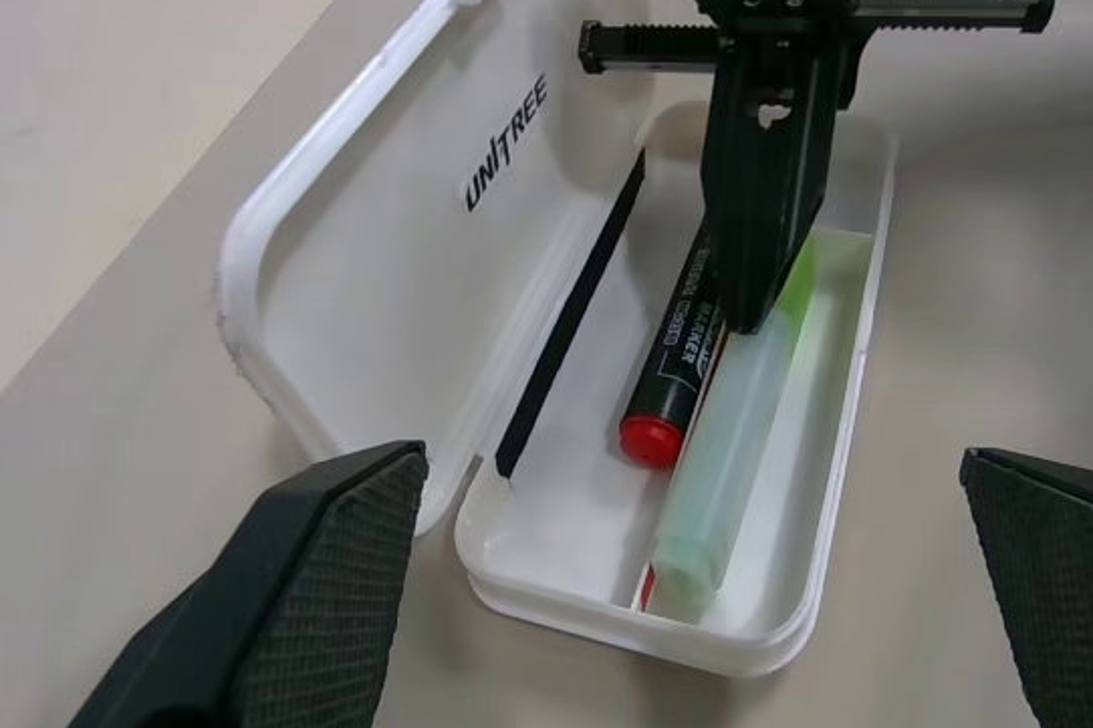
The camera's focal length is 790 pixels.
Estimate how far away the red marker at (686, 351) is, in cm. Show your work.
Real size ≈ 1.7 cm
Opposite edges: (655, 339), (715, 363)
Size in pixels = √((715 − 655)² + (363 − 339)²) = 65 px
Depth = focal length × real size / size in pixels = 790 × 1.7 / 65 = 20.7 cm
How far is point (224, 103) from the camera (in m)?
0.344
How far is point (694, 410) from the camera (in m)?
0.199
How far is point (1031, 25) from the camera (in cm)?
17.0
